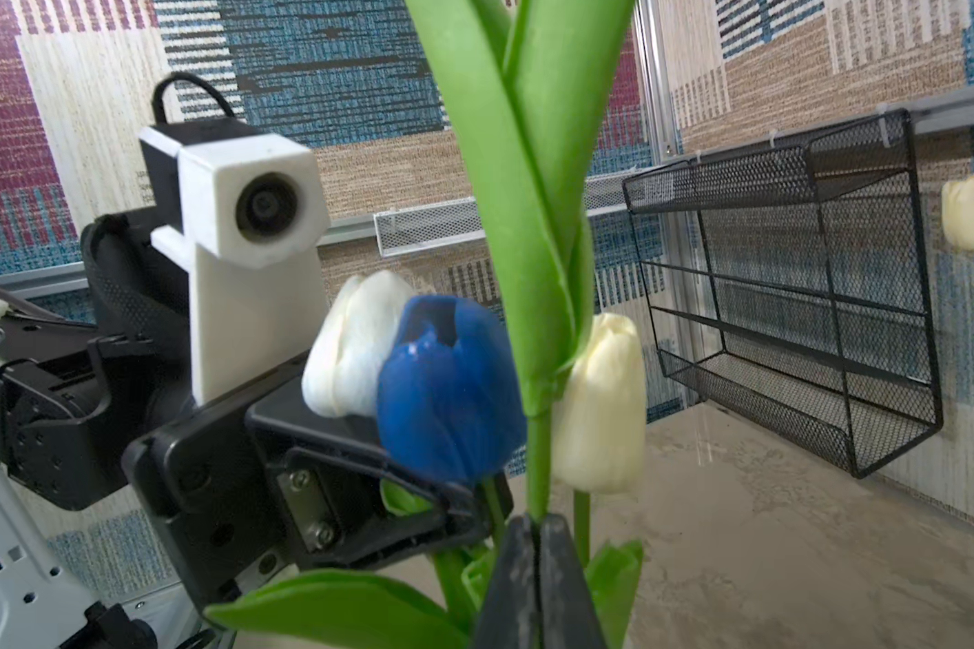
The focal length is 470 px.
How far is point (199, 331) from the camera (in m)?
0.147
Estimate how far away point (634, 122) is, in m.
0.804
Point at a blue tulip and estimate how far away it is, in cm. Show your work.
Location: (448, 388)
Edge pixels: (449, 481), (455, 297)
Span in the image = √((455 − 449)² + (481 − 297)²) = 184 px
Real span ≈ 3.8 cm
Depth = focal length × real span ÷ span in the image = 470 × 3.8 ÷ 184 = 9.7 cm
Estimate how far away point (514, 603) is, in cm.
7.0
